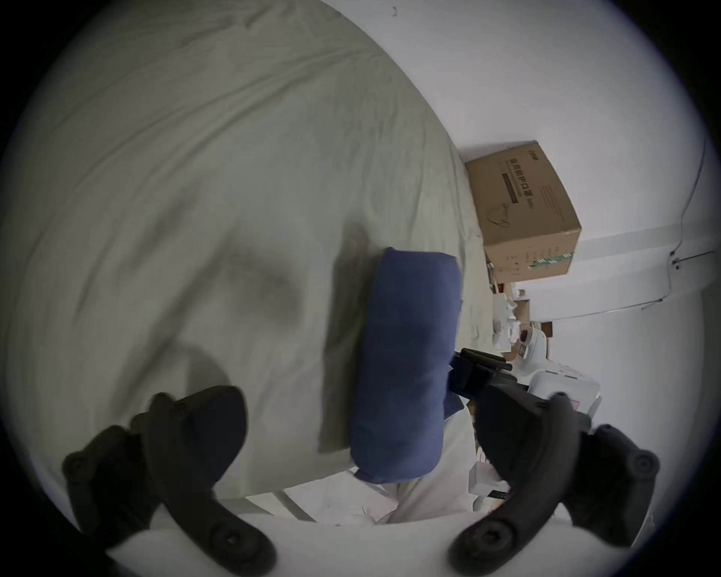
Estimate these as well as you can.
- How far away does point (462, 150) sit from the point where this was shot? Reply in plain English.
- Looks like 976 mm.
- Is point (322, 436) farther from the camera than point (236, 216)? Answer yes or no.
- Yes
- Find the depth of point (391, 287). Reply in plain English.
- Somewhere near 152 mm.
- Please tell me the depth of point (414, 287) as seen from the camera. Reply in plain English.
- Depth: 147 mm.
